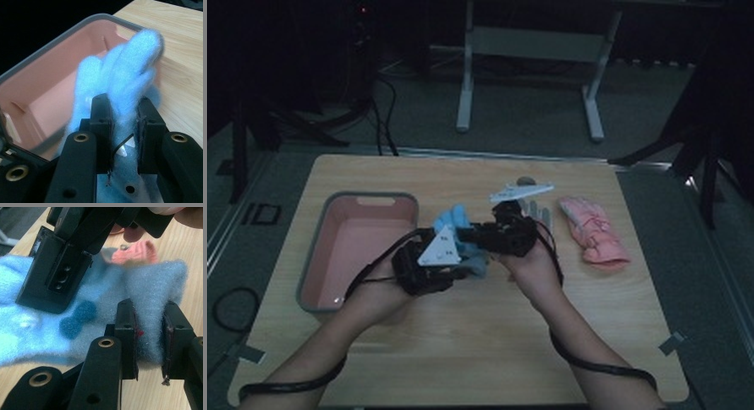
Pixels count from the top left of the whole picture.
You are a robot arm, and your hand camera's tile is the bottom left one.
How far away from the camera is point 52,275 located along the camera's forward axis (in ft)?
0.30

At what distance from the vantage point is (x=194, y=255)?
306mm

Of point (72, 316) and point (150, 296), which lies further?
point (72, 316)

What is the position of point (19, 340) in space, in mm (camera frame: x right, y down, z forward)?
(-47, 19, 115)

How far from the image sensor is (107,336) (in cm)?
7.3

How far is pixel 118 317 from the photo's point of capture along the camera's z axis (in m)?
0.08

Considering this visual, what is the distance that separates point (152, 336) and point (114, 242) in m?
0.34

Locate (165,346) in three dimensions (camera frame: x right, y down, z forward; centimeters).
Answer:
(2.9, 1.7, 8.0)

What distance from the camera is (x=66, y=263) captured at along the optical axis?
88mm

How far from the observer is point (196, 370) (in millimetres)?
60

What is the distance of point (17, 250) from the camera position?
0.49 meters

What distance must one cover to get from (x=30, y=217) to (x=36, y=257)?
211.8cm

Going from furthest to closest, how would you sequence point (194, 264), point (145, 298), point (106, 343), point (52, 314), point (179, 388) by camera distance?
point (194, 264)
point (179, 388)
point (52, 314)
point (145, 298)
point (106, 343)

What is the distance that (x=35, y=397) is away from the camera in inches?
2.04

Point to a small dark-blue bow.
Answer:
(78, 318)

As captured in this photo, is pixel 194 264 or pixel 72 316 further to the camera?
pixel 194 264

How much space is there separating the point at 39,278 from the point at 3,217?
2.41 metres

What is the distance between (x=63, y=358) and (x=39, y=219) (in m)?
0.53
